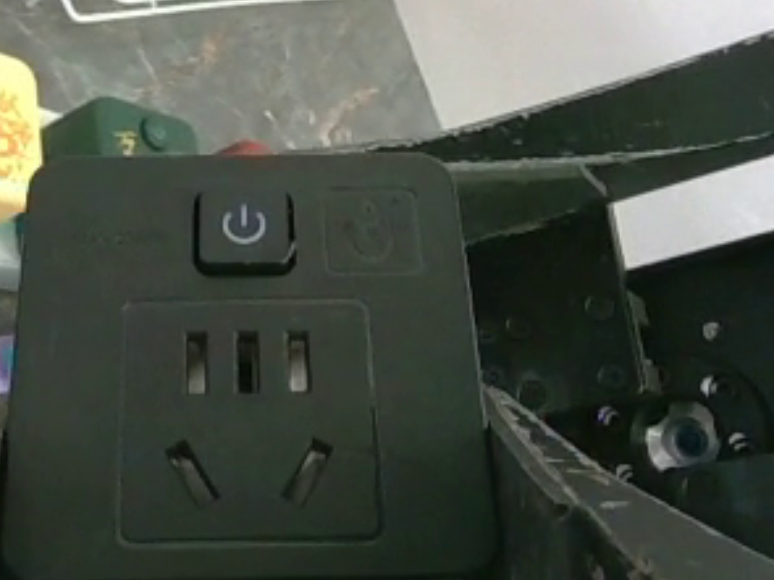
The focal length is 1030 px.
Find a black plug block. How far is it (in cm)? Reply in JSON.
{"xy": [245, 457], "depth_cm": 12.3}
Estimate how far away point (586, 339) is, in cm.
21.0
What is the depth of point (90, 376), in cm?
12.6
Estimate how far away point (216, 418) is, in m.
0.124
